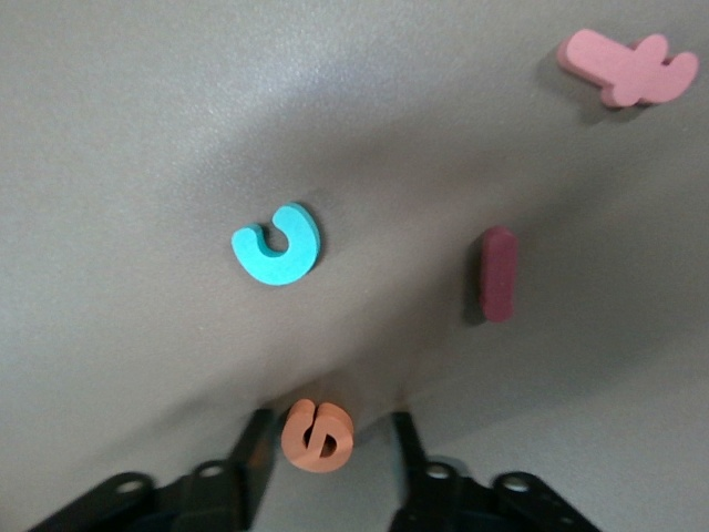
<question>Report the depth value at the spot at pixel (548,511).</question>
<answer>3.8 in</answer>
<question>Depth to the spot at pixel (324,384), please.</question>
<answer>5.9 in</answer>
<question>Distance from camera to the spot at pixel (311,252): does it exceed 8 in? True or false?</question>
<answer>false</answer>
<question>The spot at pixel (147,192) — depth?</question>
<answer>5.1 in</answer>
<question>Where along the depth axis is the spot at pixel (389,431), counting from the camera?</question>
<answer>6.1 in</answer>
<question>Calculate the distance from the spot at pixel (324,384) to the spot at pixel (389,431).</question>
<answer>1.2 in</answer>
<question>Find the depth of the spot at pixel (245,238).</question>
<answer>5.0 in</answer>
